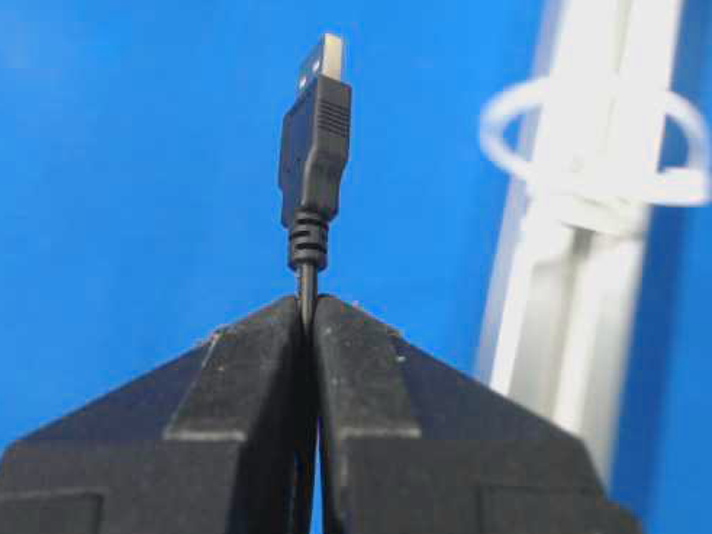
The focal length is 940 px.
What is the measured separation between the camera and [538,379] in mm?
231

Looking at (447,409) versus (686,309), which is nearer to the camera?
(447,409)

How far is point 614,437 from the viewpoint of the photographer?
0.246m

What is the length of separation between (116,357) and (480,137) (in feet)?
0.387

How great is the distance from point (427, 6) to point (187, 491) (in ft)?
0.740

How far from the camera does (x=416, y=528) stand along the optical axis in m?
0.079

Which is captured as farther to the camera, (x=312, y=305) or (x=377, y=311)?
(x=377, y=311)

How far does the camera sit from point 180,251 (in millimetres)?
250

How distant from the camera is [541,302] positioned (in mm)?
236

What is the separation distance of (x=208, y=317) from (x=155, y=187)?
4.0 centimetres

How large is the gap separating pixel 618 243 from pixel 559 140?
0.032 metres

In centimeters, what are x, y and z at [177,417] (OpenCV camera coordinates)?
(-1.9, 1.6, 9.9)

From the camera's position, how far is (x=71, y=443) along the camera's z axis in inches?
3.56

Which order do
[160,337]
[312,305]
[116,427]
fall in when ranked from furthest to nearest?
1. [160,337]
2. [312,305]
3. [116,427]

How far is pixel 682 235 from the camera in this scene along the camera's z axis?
266mm

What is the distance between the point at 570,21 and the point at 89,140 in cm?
13.8

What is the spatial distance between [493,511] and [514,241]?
0.167m

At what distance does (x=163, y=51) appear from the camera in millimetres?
270

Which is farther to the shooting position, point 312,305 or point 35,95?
point 35,95

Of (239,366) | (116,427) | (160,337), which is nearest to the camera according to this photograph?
(116,427)

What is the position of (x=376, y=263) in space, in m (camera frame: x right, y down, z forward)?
(0.005, -0.001, 0.255)

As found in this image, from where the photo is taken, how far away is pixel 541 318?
9.25 inches

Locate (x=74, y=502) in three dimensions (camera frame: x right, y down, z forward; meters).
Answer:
(-0.024, 0.020, 0.079)
